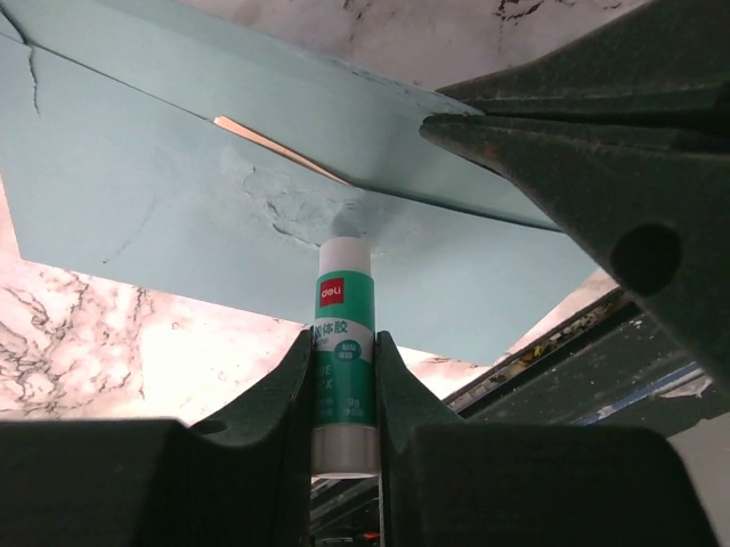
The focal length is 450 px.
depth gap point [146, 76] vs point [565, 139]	63 mm
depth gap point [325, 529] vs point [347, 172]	235 mm
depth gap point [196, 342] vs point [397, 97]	92 mm
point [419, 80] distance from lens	135 mm
